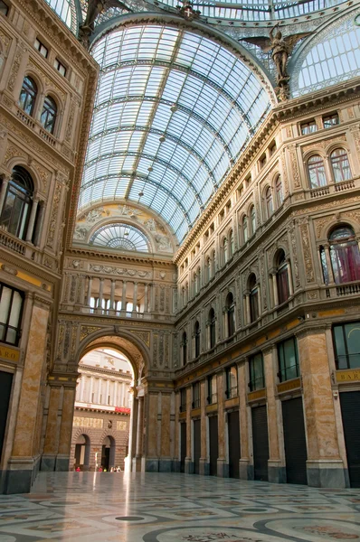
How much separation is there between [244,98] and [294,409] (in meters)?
22.5

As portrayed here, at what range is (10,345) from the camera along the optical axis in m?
14.8

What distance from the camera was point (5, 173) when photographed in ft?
52.5

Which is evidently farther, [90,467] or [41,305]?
[90,467]

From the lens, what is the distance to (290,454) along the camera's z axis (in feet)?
66.8

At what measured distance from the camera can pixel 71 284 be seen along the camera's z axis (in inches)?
1593

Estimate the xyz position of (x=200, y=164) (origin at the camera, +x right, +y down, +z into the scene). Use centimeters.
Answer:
(188, -984, 4034)

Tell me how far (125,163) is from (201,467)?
30149 millimetres

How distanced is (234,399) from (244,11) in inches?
1026

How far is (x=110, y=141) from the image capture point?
140 ft

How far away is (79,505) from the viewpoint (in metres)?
10.3

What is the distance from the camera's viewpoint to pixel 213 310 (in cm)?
3341

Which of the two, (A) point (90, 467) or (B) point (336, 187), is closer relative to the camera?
(B) point (336, 187)

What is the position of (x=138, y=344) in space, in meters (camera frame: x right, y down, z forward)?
(-3.81, 6.83, 40.38)

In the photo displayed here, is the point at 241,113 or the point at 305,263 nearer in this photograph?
the point at 305,263

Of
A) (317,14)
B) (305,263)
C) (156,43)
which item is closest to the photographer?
(305,263)

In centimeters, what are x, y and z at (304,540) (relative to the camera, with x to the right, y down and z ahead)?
(172, 373, 602)

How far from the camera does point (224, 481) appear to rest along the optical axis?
22328 mm

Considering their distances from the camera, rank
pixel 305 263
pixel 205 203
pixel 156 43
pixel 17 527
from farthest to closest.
1. pixel 205 203
2. pixel 156 43
3. pixel 305 263
4. pixel 17 527

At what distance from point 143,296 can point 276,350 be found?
24.1m

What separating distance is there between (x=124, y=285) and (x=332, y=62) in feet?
84.7

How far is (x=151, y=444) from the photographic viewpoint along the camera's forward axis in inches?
1464

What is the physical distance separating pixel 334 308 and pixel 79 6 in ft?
69.5
